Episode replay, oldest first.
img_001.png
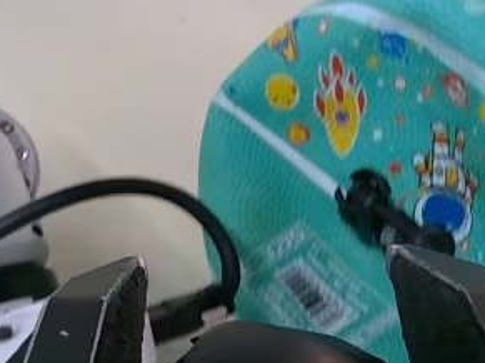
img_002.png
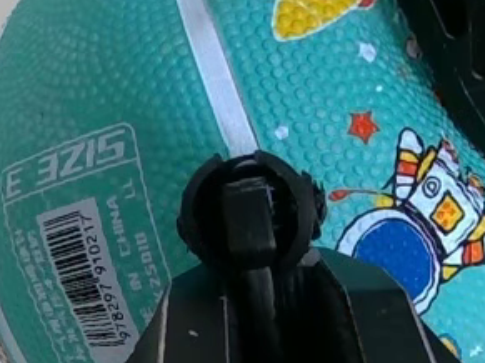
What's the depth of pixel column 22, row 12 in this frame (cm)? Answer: Maybe 14.2 cm.
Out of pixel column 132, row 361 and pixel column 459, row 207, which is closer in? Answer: Pixel column 132, row 361 is in front.
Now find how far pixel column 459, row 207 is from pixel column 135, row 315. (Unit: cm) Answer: Around 6.0 cm.
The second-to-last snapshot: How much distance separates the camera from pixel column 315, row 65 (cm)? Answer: It's about 23.8 cm away.
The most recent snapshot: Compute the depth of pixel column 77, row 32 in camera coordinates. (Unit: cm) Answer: 12.3 cm or so.
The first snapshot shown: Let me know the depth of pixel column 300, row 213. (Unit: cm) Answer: Somewhere near 24.2 cm.
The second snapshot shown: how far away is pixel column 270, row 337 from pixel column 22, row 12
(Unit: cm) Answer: That's roughly 9.7 cm.
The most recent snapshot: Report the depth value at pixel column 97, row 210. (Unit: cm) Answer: The depth is 11.2 cm.
